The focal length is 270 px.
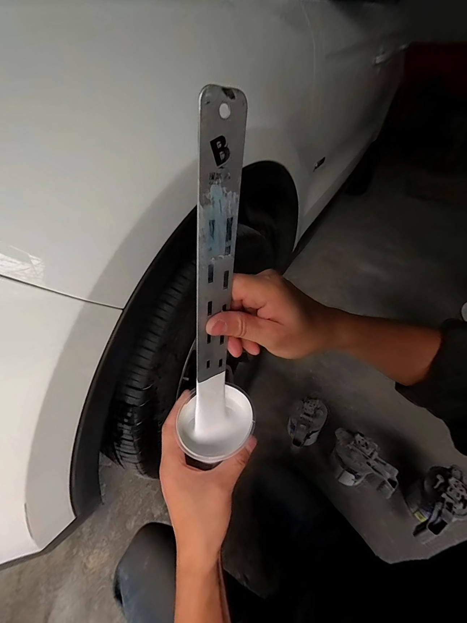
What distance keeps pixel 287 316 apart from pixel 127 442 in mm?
453

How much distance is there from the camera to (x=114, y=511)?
0.80 metres

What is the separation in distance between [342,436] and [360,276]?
1.11 metres

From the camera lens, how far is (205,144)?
5.95 inches

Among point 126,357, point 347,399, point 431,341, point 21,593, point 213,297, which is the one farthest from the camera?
point 347,399

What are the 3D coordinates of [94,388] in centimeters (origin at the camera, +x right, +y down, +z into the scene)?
(-17.3, 9.6, 33.9)

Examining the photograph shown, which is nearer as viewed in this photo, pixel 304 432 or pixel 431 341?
pixel 431 341

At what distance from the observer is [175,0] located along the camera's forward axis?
0.51 metres

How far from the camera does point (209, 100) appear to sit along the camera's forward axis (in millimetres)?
142

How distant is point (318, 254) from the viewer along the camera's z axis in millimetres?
1519

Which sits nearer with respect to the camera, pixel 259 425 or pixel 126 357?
pixel 126 357

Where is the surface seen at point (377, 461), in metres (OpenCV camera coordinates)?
(0.385, 0.402, 0.733)

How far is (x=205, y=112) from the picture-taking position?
5.63 inches

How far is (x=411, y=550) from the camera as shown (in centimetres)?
69.0

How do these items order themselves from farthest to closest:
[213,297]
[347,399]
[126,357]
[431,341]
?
[347,399] > [126,357] > [431,341] > [213,297]

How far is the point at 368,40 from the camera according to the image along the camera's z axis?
107.9 cm

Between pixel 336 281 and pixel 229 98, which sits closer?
pixel 229 98

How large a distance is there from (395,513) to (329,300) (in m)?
1.02

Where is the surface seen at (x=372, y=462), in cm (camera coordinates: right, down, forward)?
(37.5, 40.7, 73.7)

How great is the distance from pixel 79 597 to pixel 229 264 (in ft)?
3.09

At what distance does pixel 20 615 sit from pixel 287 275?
156.5 cm

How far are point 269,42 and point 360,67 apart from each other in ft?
2.91

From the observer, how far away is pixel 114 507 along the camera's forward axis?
0.81 m
